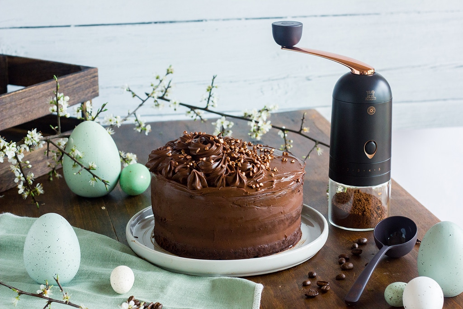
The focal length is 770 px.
**So how far away from us is the white ceramic plate seen at (228,267) in this picture?**
about 74.3 centimeters

**Estimate depth: the black measuring scoop seen at (389,245).**
about 77.5 centimeters

**Estimate the distance between the camera and the chocolate layer cake seen at (224,197).**
about 73.8 centimeters

**Is the spot at (9,180) at a shallower depth than the spot at (225,250)? (yes/no)**
no

**how far apart the chocolate layer cake seen at (224,197) and the black measuring scoop seen at (389,245)**
about 17.7 centimeters

